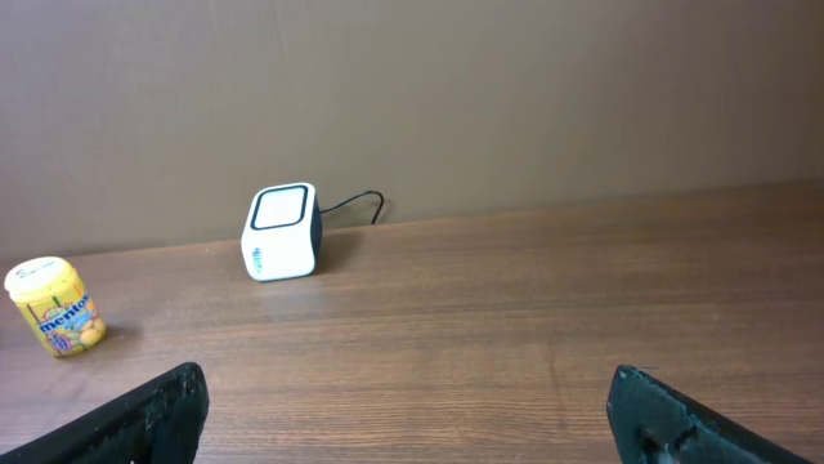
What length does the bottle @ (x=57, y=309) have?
Looks like 0.11 m.
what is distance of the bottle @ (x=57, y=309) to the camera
Roughly 0.43 m from the viewpoint.
